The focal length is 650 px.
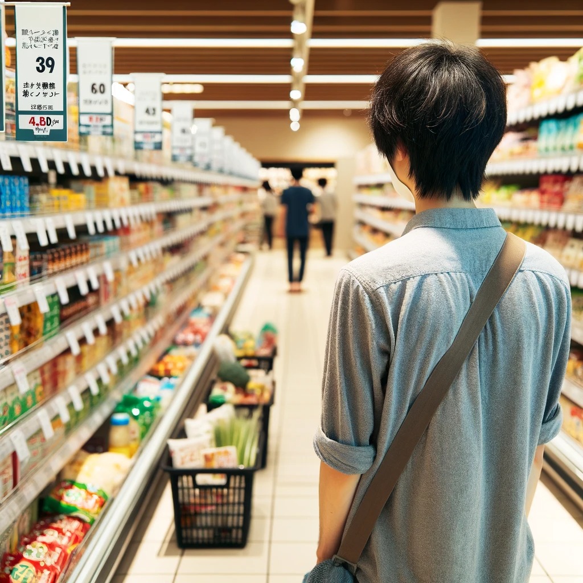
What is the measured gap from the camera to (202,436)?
3248 mm

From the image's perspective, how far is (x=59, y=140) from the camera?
2.16m

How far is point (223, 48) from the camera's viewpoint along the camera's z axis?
328 inches

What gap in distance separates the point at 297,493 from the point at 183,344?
236 centimetres

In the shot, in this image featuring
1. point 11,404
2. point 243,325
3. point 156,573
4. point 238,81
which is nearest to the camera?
point 11,404

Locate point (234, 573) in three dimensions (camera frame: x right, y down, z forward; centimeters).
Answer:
(-25, 123, 284)

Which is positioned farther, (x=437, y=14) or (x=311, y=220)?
(x=311, y=220)

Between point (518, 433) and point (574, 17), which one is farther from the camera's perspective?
point (574, 17)

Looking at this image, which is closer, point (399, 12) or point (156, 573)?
point (156, 573)

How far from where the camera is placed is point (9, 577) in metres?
2.16

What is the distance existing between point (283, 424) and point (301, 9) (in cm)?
381

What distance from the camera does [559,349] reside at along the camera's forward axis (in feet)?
4.64

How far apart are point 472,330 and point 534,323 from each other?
0.48 feet

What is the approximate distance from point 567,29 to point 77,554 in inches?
293

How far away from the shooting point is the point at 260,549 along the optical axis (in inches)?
119

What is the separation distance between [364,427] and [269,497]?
242cm

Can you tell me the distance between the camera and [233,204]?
12359 millimetres

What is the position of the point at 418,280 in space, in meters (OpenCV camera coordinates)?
(0.24, -0.02, 1.22)

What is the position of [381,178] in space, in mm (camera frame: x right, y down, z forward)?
(1504, -1896, 10914)

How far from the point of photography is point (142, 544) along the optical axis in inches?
121

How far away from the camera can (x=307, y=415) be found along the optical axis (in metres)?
4.89

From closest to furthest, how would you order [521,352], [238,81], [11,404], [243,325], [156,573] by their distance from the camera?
[521,352], [11,404], [156,573], [243,325], [238,81]

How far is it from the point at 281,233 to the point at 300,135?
3.34 metres
